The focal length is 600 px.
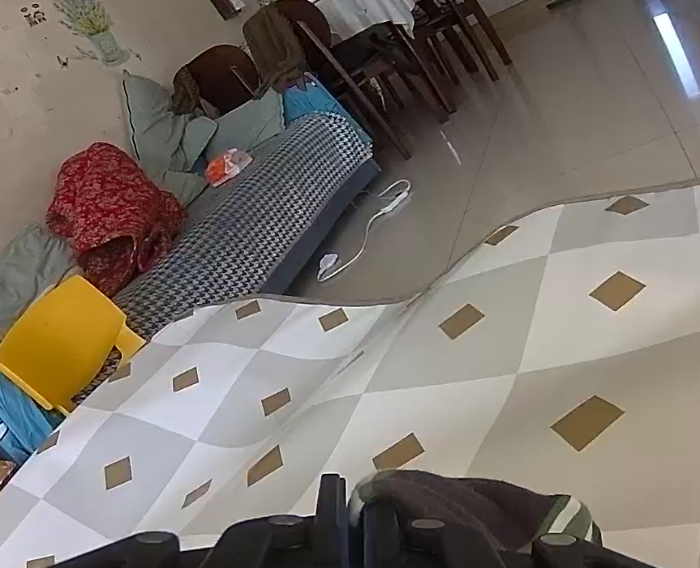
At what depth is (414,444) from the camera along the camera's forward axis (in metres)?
0.51

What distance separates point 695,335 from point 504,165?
4.967ft

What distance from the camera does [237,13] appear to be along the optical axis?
10.572 ft

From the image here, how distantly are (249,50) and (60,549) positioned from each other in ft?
7.36

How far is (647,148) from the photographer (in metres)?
1.44

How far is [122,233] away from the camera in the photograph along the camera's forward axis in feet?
4.84

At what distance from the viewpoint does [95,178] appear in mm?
1714

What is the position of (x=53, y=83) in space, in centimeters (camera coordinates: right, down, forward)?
(-114.8, -81.4, 208.6)

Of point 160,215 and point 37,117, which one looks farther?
point 37,117

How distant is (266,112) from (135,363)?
1.44 m

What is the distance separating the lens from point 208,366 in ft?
3.10

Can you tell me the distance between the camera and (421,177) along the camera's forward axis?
2162 mm

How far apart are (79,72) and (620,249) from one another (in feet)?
7.50

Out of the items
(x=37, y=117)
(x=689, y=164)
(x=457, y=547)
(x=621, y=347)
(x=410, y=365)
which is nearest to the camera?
(x=457, y=547)

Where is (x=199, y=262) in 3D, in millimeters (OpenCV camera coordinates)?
(-374, -56, 1476)

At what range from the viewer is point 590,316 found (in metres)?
0.53

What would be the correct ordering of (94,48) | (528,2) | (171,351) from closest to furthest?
1. (171,351)
2. (94,48)
3. (528,2)

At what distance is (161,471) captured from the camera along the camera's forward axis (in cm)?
79.8

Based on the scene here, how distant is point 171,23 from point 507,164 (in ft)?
6.33

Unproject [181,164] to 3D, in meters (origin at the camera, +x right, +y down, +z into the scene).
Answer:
(-0.656, -0.480, 2.285)

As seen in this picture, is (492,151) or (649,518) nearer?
(649,518)

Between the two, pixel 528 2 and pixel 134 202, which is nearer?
pixel 134 202

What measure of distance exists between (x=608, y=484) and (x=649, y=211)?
0.42 metres
